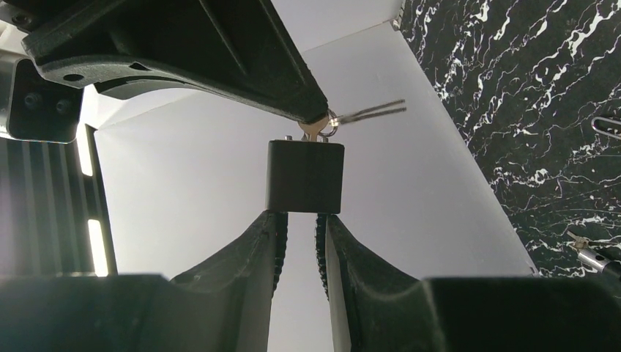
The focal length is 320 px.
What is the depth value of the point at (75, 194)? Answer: About 236.9cm.
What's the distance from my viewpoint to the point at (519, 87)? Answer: About 55.1cm.
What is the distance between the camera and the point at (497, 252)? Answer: About 74.4cm.
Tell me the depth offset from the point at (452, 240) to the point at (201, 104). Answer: About 18.8cm.
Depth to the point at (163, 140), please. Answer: About 93.0cm.
